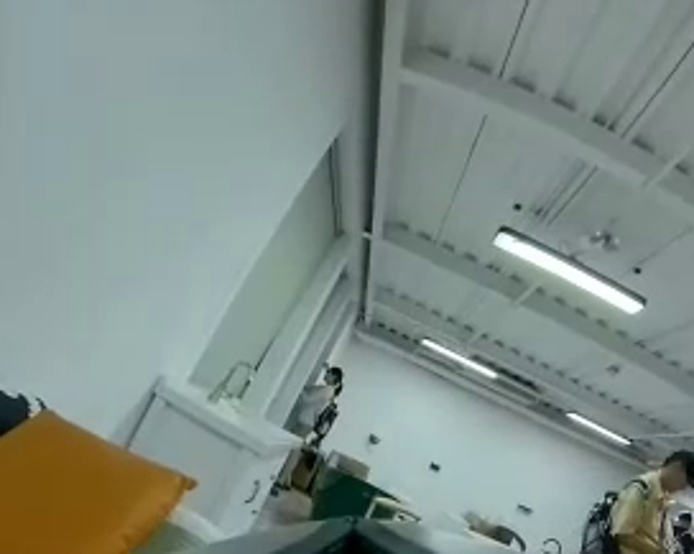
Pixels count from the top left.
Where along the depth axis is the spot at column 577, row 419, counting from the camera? Around 4523 millimeters
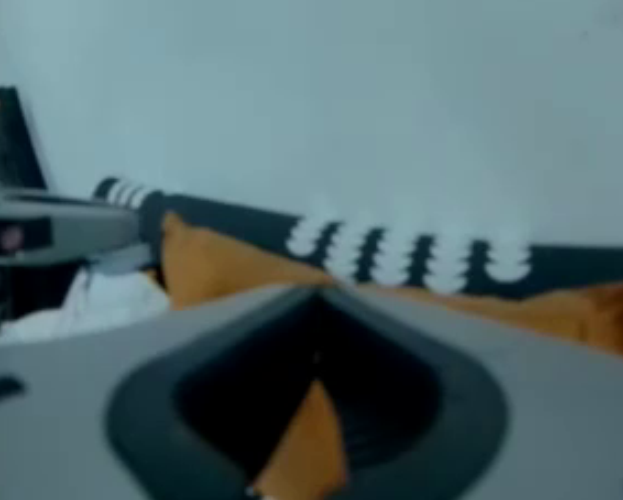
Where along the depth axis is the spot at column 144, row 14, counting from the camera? Around 486 millimeters
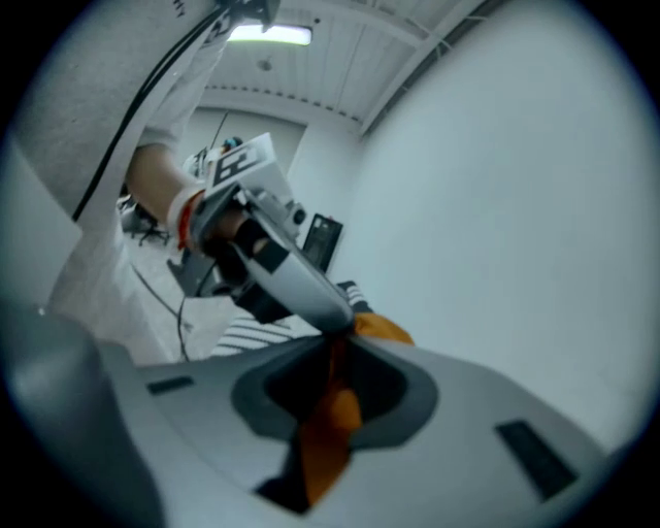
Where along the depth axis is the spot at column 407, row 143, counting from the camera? Around 904 millimeters
